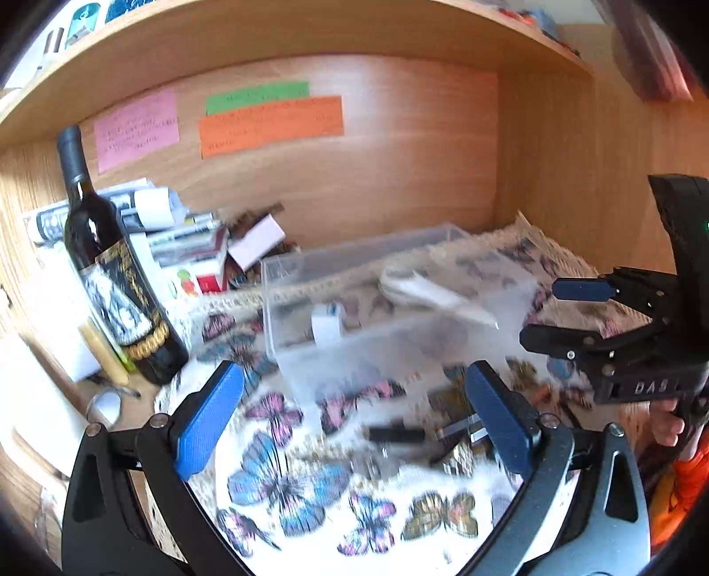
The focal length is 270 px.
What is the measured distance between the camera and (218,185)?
334mm

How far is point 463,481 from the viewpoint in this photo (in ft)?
0.487

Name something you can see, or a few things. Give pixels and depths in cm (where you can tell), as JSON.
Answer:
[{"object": "bottle", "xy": [115, 283]}, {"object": "bin", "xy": [399, 341], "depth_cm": 20.5}, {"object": "cloth", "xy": [284, 483], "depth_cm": 15.7}]

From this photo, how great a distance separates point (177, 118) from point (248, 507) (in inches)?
17.32

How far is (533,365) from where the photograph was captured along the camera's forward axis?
0.750 feet

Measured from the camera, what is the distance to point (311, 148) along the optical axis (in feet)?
1.158

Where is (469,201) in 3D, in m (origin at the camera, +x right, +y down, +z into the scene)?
(0.226, -0.166, 0.483)

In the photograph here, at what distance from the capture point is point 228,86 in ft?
0.860

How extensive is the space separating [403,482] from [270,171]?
39.4cm

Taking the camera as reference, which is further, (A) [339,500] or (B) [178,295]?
(B) [178,295]

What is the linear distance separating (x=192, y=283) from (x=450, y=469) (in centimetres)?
31.8

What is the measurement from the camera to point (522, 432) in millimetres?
58

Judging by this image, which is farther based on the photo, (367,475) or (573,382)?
(573,382)

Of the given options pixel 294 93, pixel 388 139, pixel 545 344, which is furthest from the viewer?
pixel 388 139

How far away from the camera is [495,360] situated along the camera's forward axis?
0.797 feet

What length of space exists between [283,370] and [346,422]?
0.070 meters

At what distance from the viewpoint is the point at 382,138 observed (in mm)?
376

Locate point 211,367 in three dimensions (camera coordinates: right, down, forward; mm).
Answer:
(-150, 86, 246)
